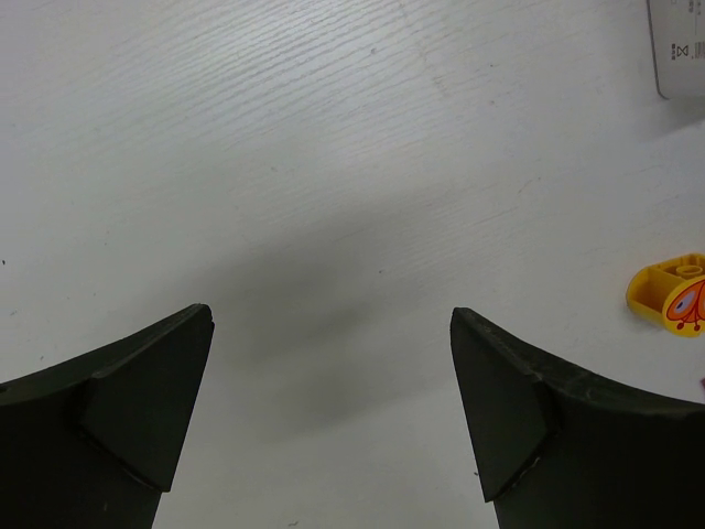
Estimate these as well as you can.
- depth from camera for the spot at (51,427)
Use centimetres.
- 7.1 centimetres
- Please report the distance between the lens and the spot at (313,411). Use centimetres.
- 28.9 centimetres
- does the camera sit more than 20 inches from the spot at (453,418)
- no
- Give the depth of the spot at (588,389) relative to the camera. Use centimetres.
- 7.7 centimetres
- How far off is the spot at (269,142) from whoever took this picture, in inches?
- 9.4 inches
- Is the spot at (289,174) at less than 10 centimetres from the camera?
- no
